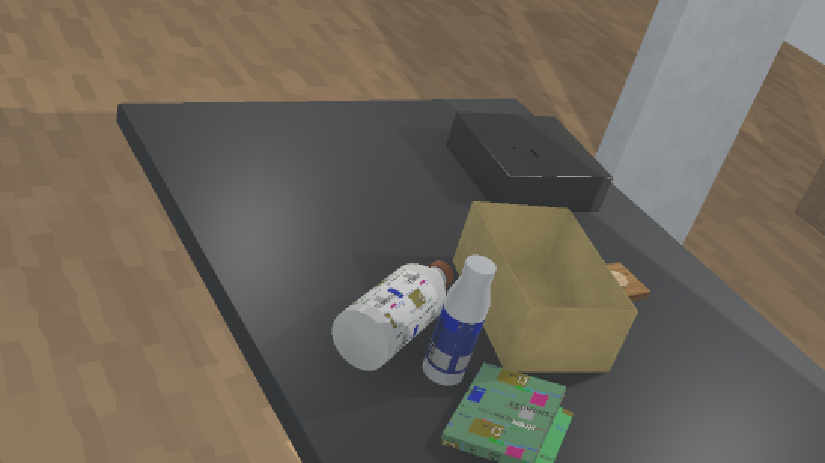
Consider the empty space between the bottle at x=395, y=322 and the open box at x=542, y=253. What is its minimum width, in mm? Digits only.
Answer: 34
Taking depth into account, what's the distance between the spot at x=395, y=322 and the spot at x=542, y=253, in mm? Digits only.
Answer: 310
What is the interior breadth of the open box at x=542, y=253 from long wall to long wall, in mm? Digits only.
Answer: 121
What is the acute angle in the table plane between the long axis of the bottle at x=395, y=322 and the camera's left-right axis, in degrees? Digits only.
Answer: 59
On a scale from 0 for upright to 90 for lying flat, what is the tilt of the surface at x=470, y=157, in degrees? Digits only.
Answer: 0
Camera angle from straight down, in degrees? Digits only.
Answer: 58
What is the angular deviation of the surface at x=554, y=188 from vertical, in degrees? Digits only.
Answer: 0
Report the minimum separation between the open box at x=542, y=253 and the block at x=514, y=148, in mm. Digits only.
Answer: 114
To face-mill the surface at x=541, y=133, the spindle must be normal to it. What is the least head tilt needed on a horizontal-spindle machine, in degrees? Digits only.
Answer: 90
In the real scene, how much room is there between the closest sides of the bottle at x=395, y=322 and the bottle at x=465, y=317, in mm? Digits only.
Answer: 16
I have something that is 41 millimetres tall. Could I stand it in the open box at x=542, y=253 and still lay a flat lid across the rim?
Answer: Yes
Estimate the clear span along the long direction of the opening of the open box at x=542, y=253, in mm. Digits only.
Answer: 187
